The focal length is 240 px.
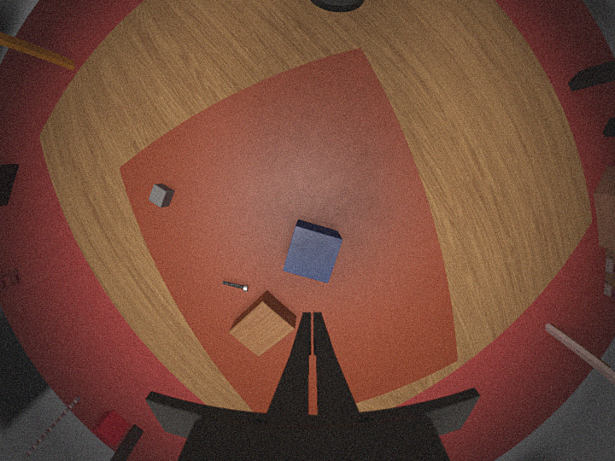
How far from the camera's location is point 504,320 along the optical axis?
1.118ft

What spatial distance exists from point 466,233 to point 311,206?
0.24 m

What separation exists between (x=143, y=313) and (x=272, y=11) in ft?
1.80

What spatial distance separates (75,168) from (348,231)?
0.52 m

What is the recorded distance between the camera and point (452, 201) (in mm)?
303

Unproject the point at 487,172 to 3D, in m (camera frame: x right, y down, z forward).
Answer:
(0.279, -0.091, 0.293)

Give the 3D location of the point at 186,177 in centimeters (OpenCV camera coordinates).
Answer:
(-17.0, -7.5, 30.3)

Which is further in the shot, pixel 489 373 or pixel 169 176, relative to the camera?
pixel 489 373

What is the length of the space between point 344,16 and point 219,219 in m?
0.35

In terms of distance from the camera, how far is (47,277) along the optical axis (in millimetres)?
1076

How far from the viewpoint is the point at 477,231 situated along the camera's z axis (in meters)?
0.31

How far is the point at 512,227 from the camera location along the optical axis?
308mm

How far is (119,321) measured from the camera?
1096mm

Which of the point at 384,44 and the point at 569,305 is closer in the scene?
the point at 384,44

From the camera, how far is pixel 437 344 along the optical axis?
347mm

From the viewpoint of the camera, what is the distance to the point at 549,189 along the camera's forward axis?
0.29 meters

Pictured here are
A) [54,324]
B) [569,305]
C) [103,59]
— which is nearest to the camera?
[103,59]
